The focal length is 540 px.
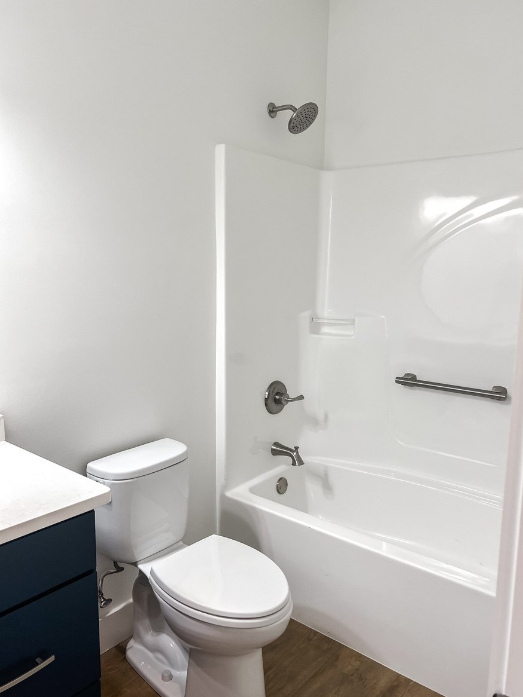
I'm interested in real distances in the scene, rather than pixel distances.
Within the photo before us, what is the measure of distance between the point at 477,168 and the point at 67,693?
2.24 meters

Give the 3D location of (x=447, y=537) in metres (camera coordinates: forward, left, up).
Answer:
(2.29, -0.79, -0.81)

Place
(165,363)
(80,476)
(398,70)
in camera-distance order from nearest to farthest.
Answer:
1. (80,476)
2. (165,363)
3. (398,70)

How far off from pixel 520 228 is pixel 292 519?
1448 mm

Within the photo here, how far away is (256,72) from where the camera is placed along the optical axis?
2.23 metres

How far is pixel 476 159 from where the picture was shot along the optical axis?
7.26 feet

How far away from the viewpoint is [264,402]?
2.43 metres

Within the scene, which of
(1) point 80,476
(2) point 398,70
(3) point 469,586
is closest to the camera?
(1) point 80,476

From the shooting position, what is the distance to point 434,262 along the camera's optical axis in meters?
2.36

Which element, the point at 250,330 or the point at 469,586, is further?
the point at 250,330

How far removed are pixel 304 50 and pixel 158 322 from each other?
4.89 ft

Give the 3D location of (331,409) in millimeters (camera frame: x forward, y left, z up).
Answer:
(2695, -351, -304)

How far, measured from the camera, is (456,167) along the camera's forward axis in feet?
7.44

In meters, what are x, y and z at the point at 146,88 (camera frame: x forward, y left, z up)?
(1.83, 0.39, 0.88)

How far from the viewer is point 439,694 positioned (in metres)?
1.77

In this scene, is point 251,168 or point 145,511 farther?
point 251,168

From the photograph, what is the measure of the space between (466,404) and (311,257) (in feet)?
3.26

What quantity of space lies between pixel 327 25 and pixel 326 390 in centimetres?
177

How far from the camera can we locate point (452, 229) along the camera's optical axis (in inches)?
90.7

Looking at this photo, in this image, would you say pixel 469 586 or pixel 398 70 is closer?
pixel 469 586

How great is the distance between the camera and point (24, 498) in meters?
1.19

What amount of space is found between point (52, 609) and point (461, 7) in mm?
2551

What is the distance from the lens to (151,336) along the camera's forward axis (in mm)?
1958
